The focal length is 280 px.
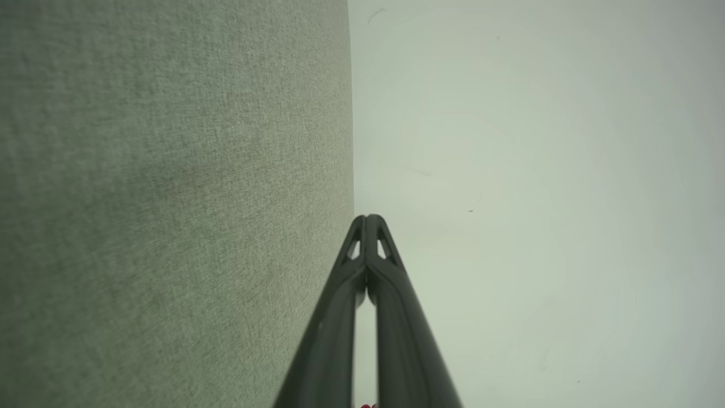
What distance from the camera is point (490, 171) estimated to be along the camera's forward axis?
0.388 meters

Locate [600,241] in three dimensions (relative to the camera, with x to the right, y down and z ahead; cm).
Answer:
(34.4, 6.3, 38.4)

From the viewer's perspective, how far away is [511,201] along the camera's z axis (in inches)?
15.38

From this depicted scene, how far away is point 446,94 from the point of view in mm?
384

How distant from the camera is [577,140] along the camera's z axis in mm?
357

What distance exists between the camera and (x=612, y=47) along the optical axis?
33.0 centimetres

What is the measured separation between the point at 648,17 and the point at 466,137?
10.87 inches

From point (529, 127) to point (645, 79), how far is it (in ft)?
0.535

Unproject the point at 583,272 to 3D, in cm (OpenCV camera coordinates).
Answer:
(33.0, 11.1, 39.7)

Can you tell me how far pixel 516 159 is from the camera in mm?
375

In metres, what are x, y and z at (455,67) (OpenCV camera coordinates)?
(0.130, -0.177, 0.375)

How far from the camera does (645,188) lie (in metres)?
0.365

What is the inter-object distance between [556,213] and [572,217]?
0.076 feet

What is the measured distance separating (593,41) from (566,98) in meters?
0.076

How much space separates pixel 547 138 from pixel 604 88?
0.303 ft

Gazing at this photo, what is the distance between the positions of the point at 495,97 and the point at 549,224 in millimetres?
192

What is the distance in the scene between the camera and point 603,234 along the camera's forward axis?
380 millimetres

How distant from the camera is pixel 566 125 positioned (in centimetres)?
35.5
